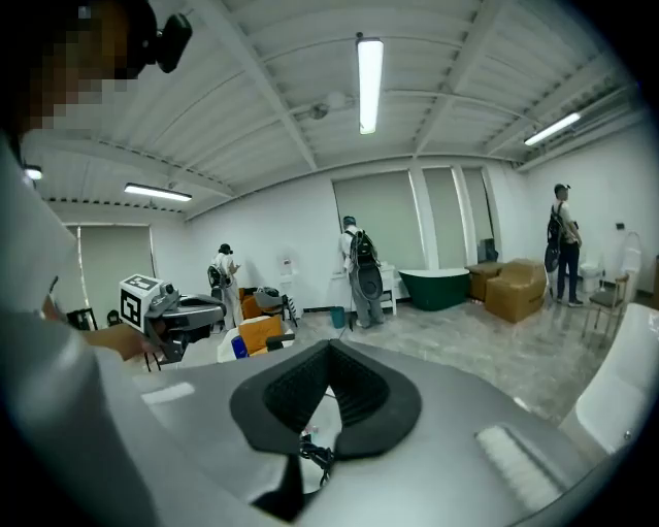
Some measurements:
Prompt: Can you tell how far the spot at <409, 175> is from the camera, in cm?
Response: around 268 centimetres

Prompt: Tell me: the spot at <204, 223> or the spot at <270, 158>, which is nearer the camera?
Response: the spot at <270, 158>

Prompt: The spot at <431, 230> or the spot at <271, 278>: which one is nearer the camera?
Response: the spot at <431, 230>

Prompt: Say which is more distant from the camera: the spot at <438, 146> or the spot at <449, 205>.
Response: the spot at <449, 205>

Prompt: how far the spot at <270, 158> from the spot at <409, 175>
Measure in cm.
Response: around 264 centimetres

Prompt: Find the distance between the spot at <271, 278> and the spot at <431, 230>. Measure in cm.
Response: around 332 centimetres

